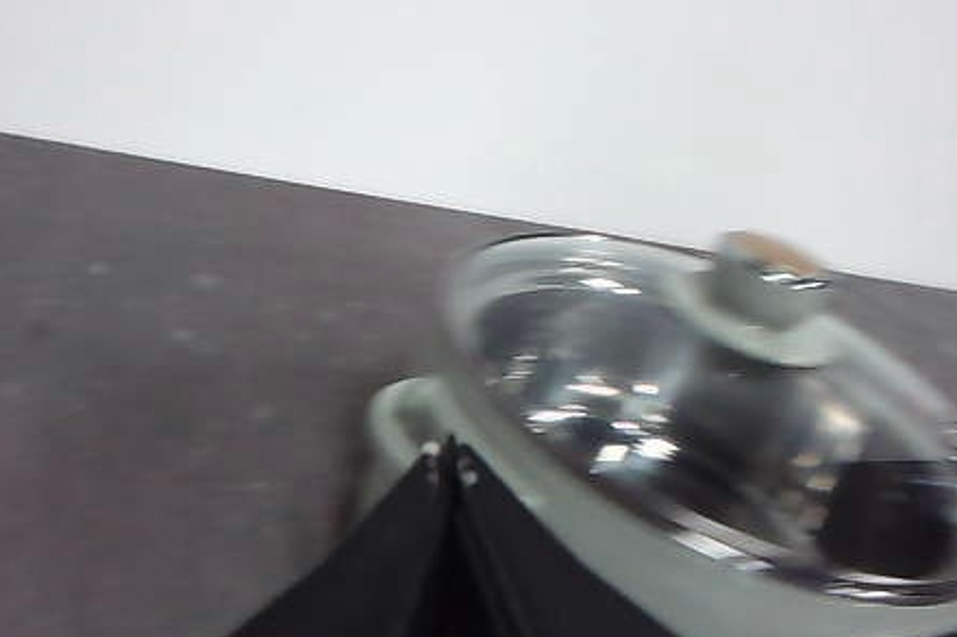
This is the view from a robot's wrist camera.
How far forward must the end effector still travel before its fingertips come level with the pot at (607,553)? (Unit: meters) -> Something like 0.144 meters.
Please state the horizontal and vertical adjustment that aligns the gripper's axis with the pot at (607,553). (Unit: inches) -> Shift 2.0 inches right and 4.6 inches down.
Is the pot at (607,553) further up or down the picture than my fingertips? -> In the picture, the pot at (607,553) appears further down.
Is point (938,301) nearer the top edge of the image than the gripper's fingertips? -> Yes.
